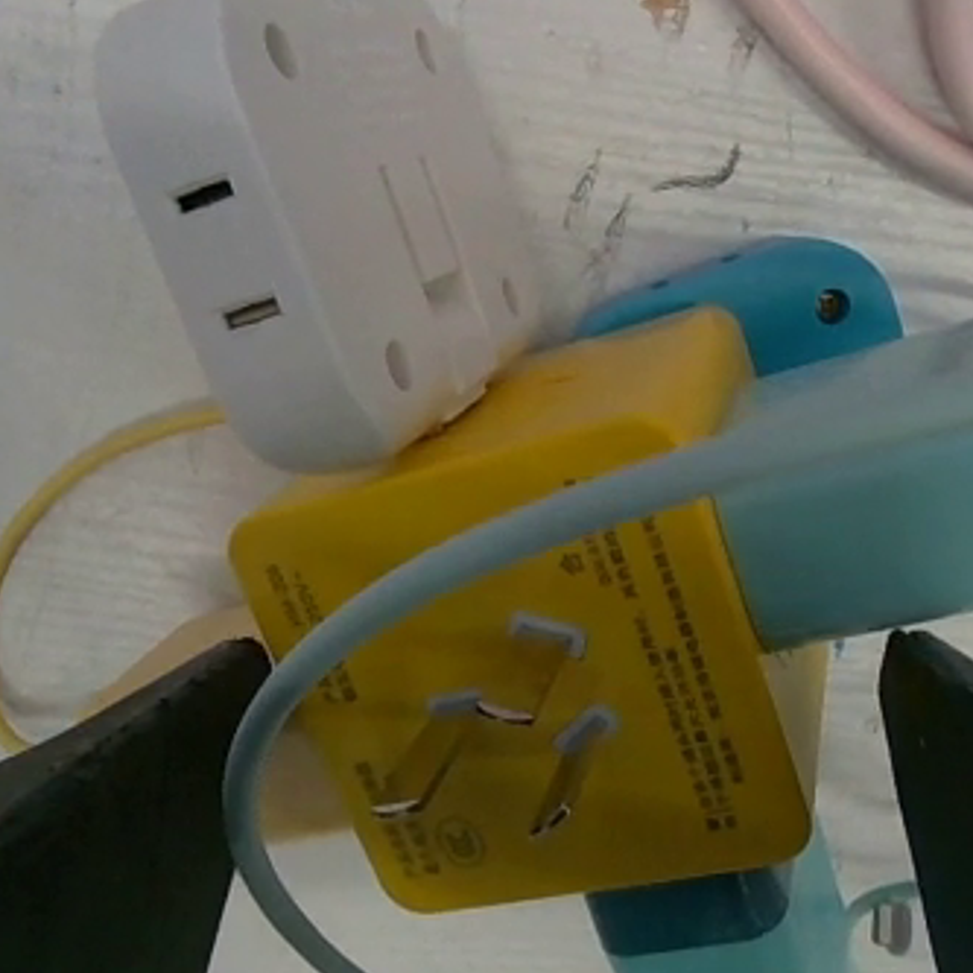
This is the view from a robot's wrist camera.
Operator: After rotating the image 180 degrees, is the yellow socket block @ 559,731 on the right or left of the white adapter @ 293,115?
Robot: left
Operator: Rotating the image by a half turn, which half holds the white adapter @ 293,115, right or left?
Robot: right
